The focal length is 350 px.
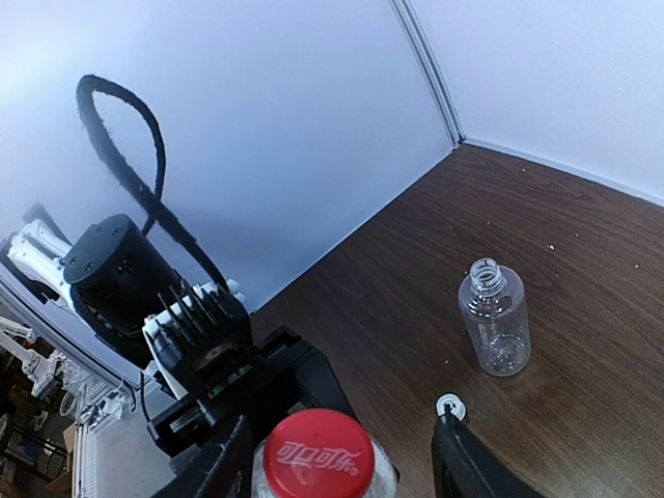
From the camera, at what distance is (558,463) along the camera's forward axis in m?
0.270

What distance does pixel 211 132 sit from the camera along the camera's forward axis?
579mm

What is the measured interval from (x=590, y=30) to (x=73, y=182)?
0.862 meters

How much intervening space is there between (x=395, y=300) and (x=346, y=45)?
504 millimetres

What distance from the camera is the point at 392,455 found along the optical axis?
373 millimetres

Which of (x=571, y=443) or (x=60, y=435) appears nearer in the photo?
(x=571, y=443)

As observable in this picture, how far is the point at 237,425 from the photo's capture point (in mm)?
84

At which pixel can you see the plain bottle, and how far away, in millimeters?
(495, 317), 301 millimeters

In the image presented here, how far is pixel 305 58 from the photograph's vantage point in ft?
1.990

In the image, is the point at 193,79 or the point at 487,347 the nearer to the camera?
the point at 487,347

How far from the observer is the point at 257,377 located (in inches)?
6.62

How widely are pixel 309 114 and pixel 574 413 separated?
65.0 centimetres

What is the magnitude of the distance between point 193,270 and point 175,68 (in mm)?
380

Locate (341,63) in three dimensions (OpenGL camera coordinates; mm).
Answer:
(10, 368, -644)

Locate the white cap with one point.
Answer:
(449,406)

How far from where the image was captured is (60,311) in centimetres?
56.5

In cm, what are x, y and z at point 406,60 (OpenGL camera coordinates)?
(15.5, 41.8, -70.6)

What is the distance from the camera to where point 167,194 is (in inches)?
22.88

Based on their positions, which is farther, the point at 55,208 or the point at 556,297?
the point at 55,208
